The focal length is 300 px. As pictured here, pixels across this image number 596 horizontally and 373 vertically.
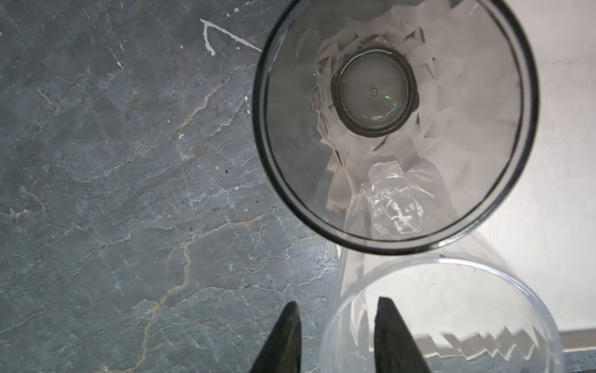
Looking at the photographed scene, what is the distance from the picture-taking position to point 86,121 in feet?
0.897

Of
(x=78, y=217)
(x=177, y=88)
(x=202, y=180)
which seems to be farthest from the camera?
(x=78, y=217)

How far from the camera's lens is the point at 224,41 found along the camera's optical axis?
0.750 ft

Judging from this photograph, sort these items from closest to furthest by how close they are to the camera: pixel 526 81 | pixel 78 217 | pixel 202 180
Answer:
pixel 526 81 < pixel 202 180 < pixel 78 217

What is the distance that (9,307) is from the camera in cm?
35.6

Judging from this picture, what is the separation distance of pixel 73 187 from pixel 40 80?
86mm

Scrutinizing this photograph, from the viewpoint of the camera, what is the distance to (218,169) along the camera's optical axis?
0.863ft

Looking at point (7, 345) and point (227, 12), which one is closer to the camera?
point (227, 12)

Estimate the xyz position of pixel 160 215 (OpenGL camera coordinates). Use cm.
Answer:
(-11.7, -2.1, -28.8)

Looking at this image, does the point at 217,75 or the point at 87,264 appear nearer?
the point at 217,75

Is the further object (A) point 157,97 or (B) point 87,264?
(B) point 87,264

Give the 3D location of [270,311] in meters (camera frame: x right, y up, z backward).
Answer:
(-0.022, -0.103, -0.297)

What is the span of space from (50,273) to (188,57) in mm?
239

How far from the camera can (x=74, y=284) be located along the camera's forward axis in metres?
0.331

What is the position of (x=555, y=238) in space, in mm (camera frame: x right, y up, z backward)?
(202, -38, -220)

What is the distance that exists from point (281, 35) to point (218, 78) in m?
0.166

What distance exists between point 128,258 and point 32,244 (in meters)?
0.092

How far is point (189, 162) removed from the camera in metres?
0.266

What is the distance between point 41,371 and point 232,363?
0.671ft

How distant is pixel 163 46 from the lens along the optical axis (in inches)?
9.44

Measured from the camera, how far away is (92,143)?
0.279 metres

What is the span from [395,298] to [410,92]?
0.148 metres

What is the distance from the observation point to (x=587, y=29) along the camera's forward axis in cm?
17.1
